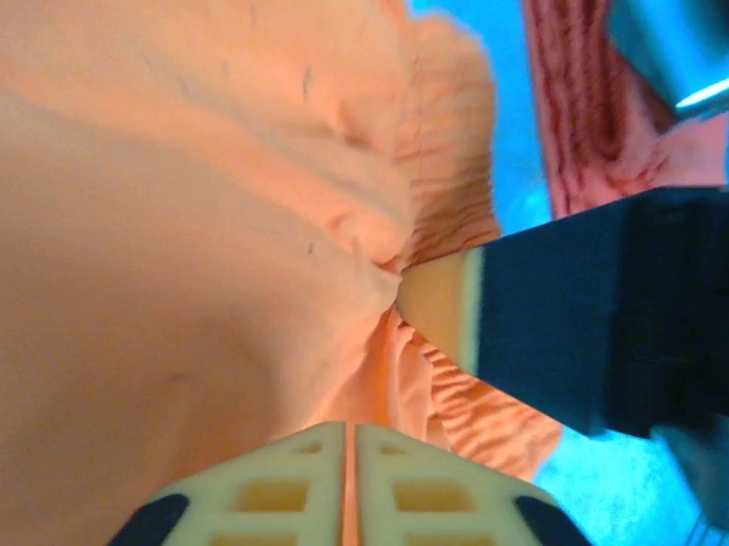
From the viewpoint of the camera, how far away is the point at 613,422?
0.12m

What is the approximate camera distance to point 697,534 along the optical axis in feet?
1.22

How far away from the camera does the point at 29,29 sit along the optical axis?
0.350ft

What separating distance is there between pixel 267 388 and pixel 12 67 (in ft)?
0.33

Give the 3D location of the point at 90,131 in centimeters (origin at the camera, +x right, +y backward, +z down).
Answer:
(-7.0, -11.9, -3.6)

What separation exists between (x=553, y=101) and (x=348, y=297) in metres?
0.18

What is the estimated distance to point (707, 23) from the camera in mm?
114

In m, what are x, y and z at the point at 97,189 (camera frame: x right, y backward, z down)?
(-0.067, -0.118, -0.021)

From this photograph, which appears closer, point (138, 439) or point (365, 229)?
point (138, 439)

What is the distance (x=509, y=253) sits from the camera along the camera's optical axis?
0.12 m

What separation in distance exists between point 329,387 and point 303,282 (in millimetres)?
34

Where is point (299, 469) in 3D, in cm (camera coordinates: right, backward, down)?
(-1.0, -7.2, 3.0)

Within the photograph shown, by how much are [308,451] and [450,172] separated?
0.14 metres

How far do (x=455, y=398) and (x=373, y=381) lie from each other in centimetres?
4.3

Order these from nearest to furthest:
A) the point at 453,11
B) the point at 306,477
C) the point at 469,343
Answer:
the point at 306,477 → the point at 469,343 → the point at 453,11

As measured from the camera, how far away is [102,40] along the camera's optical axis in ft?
0.39

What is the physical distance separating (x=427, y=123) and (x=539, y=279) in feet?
0.30

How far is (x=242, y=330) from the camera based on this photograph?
5.23 inches

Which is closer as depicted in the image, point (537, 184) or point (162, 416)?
point (162, 416)

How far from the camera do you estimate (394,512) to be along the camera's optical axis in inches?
2.39

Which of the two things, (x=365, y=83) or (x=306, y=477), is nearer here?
(x=306, y=477)

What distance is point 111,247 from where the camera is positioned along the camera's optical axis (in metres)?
0.12

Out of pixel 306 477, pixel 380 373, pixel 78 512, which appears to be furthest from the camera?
pixel 380 373
